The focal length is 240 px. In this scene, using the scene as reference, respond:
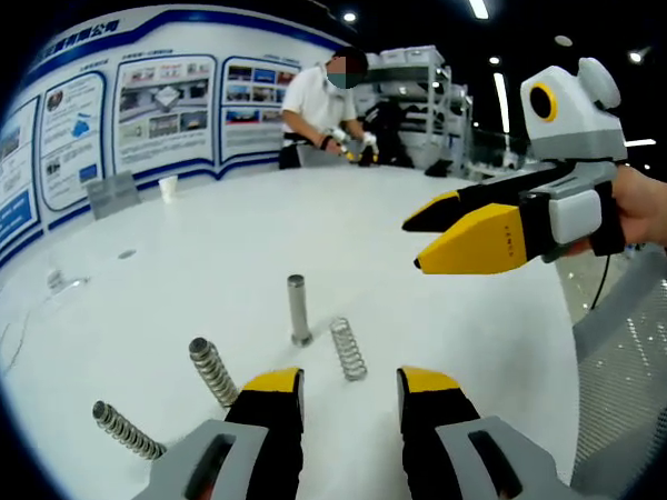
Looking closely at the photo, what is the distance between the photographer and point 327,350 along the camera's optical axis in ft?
0.55

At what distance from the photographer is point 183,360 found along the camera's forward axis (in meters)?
0.14

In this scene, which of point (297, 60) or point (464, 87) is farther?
point (464, 87)

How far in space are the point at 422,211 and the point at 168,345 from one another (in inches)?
9.14

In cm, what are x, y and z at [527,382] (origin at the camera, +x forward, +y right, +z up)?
(11.4, 15.0, -10.3)

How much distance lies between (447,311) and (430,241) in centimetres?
18.2

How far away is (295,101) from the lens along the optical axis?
1.21m

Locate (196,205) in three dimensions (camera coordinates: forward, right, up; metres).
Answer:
(0.592, -0.398, 0.132)

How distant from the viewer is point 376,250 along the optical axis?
1.072ft

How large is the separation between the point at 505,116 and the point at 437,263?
4.90 m

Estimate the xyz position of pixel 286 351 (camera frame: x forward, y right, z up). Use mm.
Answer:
(165, -37, -77)

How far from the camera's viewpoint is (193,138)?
1658mm

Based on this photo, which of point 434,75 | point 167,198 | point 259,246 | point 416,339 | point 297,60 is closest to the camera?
point 416,339

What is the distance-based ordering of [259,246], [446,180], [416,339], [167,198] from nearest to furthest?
[416,339]
[259,246]
[167,198]
[446,180]

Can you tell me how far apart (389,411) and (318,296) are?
13.4 centimetres

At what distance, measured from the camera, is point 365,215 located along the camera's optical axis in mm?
480

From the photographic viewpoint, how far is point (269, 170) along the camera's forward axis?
2426 mm

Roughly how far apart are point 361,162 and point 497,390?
149.9 cm

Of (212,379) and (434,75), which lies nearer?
(212,379)

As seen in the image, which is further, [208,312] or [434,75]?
[434,75]

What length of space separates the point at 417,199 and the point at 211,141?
1.99 m

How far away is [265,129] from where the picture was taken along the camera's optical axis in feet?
7.15

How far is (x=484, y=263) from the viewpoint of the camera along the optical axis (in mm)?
88
